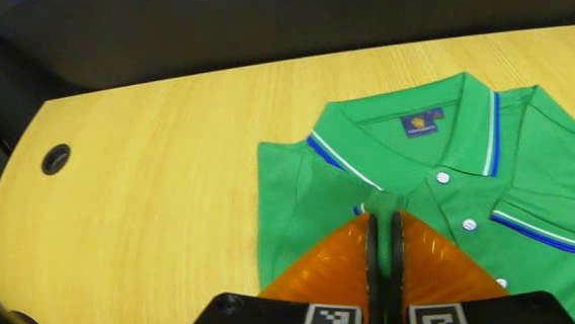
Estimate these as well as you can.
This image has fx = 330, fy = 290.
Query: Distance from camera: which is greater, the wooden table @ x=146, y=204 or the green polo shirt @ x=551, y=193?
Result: the wooden table
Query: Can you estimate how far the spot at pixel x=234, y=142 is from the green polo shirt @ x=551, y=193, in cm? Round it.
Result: 25 cm
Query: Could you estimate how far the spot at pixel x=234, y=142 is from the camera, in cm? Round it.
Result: 29 cm
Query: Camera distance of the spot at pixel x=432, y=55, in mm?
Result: 303 mm
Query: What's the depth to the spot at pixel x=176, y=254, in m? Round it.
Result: 0.22 m
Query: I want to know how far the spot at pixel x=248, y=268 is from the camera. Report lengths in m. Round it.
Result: 0.20 m
